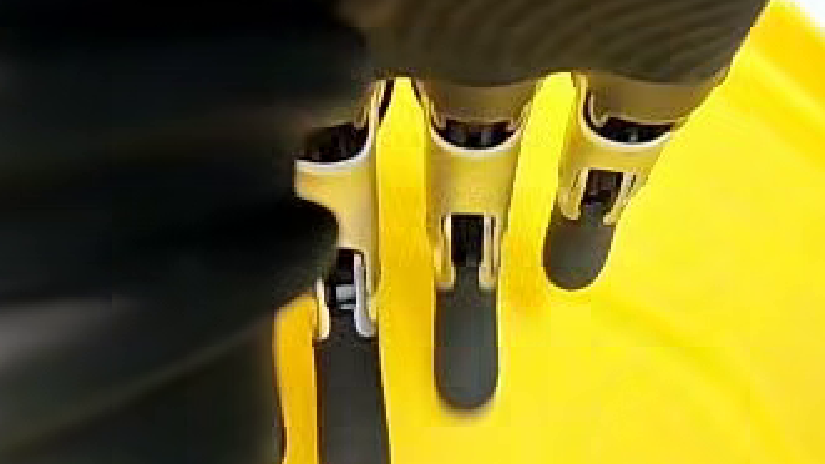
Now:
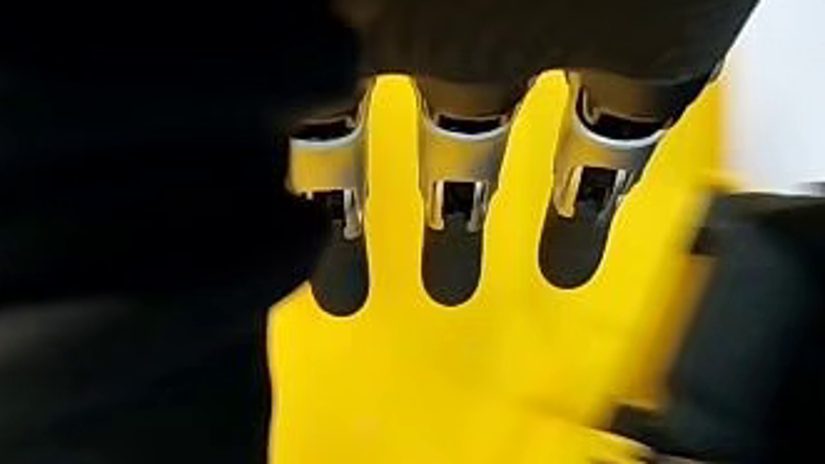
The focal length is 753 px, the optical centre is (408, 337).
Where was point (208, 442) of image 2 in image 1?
on the gripper
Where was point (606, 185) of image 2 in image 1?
on the gripper
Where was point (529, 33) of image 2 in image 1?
on the gripper
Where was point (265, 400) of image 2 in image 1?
on the gripper
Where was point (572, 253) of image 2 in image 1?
on the gripper
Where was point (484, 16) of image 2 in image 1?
on the gripper
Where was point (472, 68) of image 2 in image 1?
on the gripper
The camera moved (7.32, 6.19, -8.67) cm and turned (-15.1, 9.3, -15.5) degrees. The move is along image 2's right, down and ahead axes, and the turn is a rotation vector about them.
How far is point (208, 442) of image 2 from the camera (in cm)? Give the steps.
Match in image 1: it moves with the camera, so can't triangulate
Estimated depth ≈ 6.4 cm
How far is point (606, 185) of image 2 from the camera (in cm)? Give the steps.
Match in image 1: it moves with the camera, so can't triangulate
Estimated depth ≈ 15.0 cm
